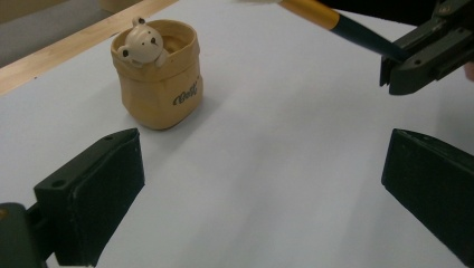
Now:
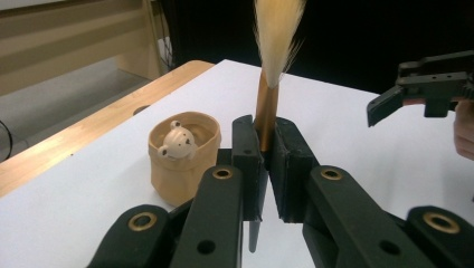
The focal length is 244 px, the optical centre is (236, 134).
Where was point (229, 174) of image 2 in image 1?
on the gripper
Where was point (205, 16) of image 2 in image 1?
out of view
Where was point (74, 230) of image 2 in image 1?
[39, 151]
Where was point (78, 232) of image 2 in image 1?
[43, 153]
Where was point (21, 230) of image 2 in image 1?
out of view
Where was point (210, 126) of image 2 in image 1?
[187, 37]
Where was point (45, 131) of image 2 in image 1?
hidden
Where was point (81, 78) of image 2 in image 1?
[61, 19]
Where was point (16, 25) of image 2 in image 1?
out of view
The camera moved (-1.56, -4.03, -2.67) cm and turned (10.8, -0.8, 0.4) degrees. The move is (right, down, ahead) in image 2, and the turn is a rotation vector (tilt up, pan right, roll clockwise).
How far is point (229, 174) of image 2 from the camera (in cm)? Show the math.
Same point in image 1: it moves with the camera, so can't triangulate
Depth by eye ≈ 7.4 cm
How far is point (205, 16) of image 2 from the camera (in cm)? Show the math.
Same point in image 1: out of view, so can't triangulate
Depth by eye ≈ 122.6 cm
